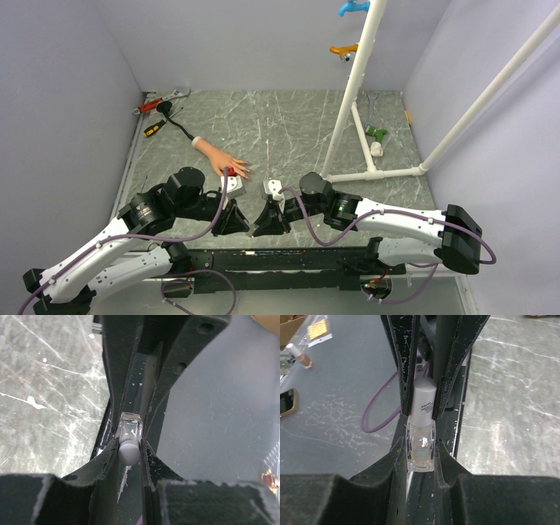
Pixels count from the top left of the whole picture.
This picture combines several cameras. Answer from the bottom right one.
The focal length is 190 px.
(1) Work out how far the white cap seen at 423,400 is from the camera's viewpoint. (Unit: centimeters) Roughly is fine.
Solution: It's 11 centimeters away.
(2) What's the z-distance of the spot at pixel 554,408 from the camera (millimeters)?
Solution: Close to 332 millimeters.
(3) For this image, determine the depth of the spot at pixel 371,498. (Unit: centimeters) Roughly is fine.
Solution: Around 4 centimeters.
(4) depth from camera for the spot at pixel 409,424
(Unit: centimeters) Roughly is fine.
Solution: The depth is 13 centimeters.
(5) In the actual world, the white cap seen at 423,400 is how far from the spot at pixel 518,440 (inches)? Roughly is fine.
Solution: It comes to 11 inches.
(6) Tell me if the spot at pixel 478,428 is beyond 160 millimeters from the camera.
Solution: Yes.
